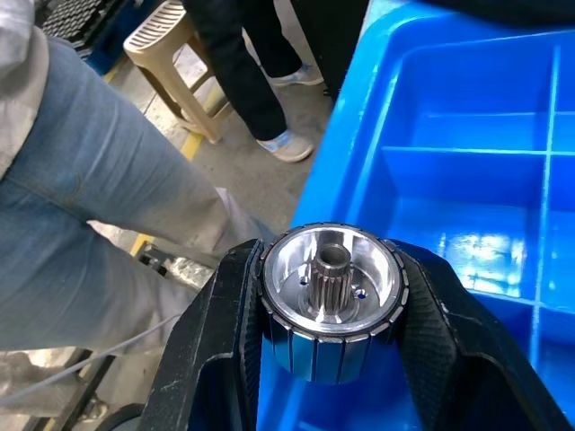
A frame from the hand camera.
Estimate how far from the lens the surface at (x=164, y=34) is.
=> About 102.3 centimetres.
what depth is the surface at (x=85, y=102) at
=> The surface at (x=85, y=102) sits about 39.4 centimetres away.
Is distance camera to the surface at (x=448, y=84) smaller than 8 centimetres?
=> Nope.
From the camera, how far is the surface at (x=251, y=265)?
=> Roughly 8.5 centimetres.
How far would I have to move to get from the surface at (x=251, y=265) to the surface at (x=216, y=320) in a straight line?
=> I'd say 2.0 centimetres.
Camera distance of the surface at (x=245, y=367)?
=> About 6.4 centimetres from the camera.
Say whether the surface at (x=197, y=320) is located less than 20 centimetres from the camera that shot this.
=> Yep.
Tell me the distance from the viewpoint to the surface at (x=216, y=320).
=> Roughly 6.8 centimetres from the viewpoint.
